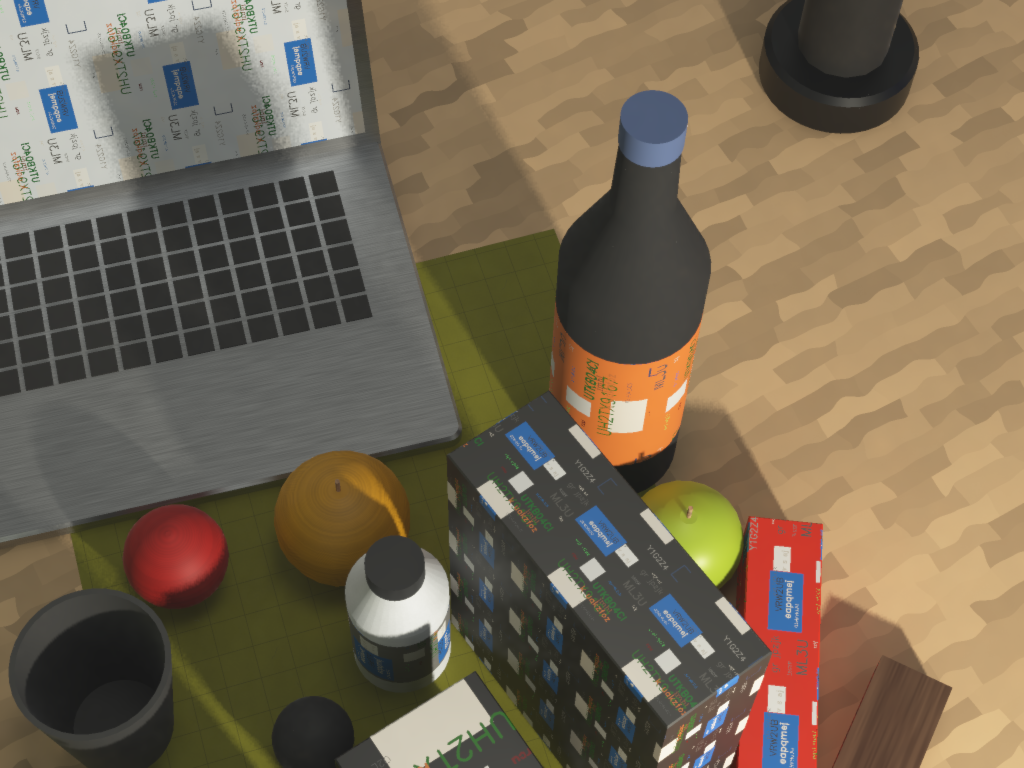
<question>depth from camera for the box at (592, 603)
[meters]</question>
<answer>Roughly 0.802 metres.</answer>
<question>From the camera, how far is point (699, 523) (meters)?</question>
<answer>Maybe 0.977 metres.</answer>
<question>Compute the depth of the laptop at (197, 259) in camera coordinates. [meters]</question>
<answer>The depth is 1.113 metres.</answer>
<question>How far would I have to move to get from the ball at (312, 733) to the cup at (97, 678) in a straight line (meters)?</question>
<answer>About 0.129 metres apart.</answer>
<question>What depth would a depth sensor at the camera report for the cup at (97, 678) (meters)?</question>
<answer>I'd estimate 0.977 metres.</answer>
<question>Tell me which of point (307, 131) and point (704, 567) is more distant from the lens.</question>
<answer>Probably point (307, 131).</answer>
<question>How far does the laptop at (197, 259) sit from the box at (592, 603) (meters)?</question>
<answer>Straight line: 0.421 metres.</answer>
<question>Find the distance between the ball at (312, 733) and the camera. [meters]</question>
<answer>0.933 metres from the camera.</answer>
